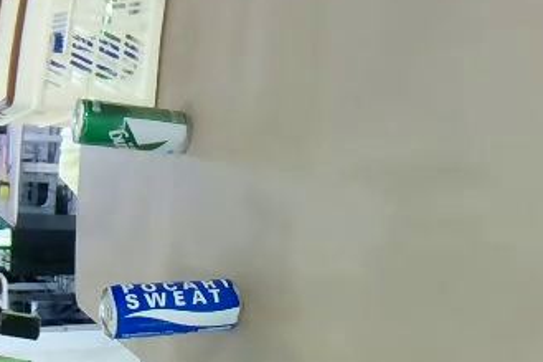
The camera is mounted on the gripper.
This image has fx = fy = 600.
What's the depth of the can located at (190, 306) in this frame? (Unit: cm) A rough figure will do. Approximately 52 cm.
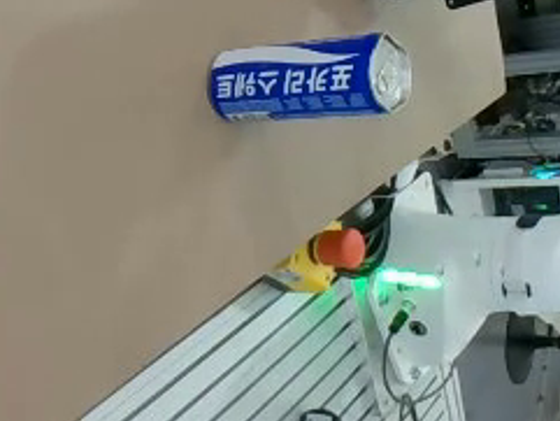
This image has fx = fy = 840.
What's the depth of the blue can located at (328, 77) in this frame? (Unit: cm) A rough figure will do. Approximately 52 cm.
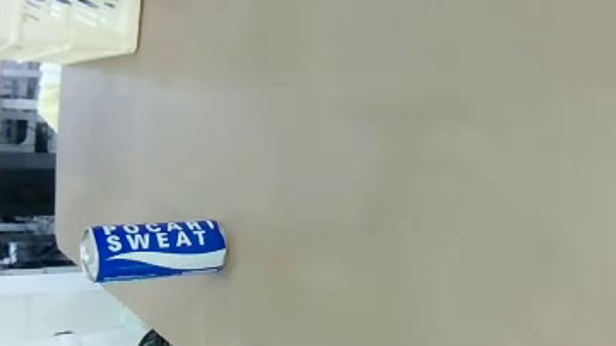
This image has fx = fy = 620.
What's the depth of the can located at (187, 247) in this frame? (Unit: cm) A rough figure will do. Approximately 52 cm.
